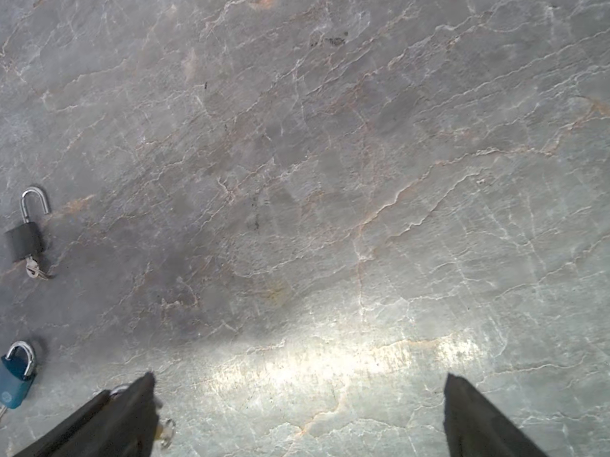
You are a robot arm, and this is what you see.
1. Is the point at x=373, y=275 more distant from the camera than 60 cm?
No.
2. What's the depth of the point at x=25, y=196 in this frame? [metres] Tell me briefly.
The point at x=25, y=196 appears at a camera distance of 0.317 m.
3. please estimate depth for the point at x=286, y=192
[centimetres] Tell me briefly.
The distance between the lens and the point at x=286, y=192 is 25.4 cm.
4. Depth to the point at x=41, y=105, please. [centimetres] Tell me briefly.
Looking through the camera, the point at x=41, y=105 is about 30.4 cm away.
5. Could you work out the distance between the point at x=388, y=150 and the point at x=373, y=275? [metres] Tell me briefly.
The estimated distance from the point at x=373, y=275 to the point at x=388, y=150 is 0.085 m.
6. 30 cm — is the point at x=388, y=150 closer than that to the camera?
Yes.
